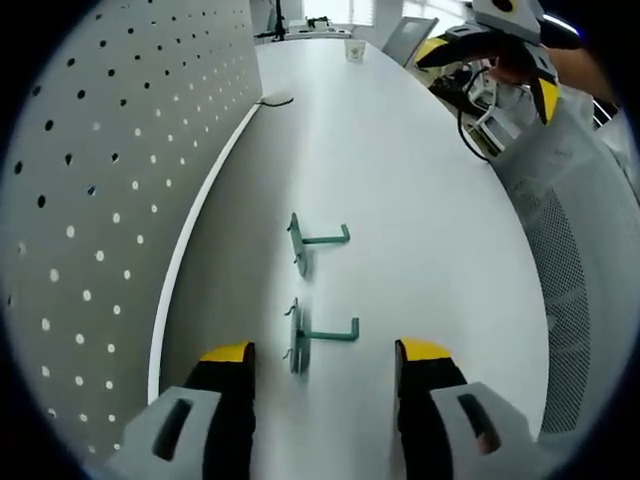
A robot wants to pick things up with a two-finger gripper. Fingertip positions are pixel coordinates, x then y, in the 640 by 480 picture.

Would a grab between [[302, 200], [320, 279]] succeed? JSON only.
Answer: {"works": false, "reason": "slips"}

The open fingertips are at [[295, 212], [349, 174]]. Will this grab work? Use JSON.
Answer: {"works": false, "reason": "misses"}

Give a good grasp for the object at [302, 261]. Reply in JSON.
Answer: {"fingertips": [[273, 267], [336, 218]]}

